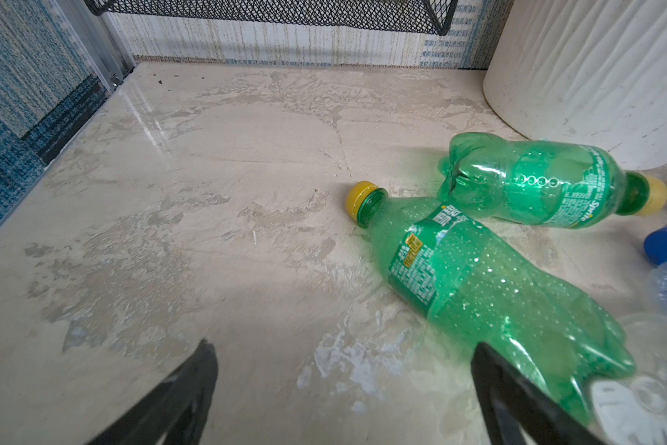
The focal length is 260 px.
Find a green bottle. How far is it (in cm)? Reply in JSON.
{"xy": [534, 182], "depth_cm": 17.5}
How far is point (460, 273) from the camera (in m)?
0.129
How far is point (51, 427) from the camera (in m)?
0.126
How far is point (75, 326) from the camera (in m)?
0.153
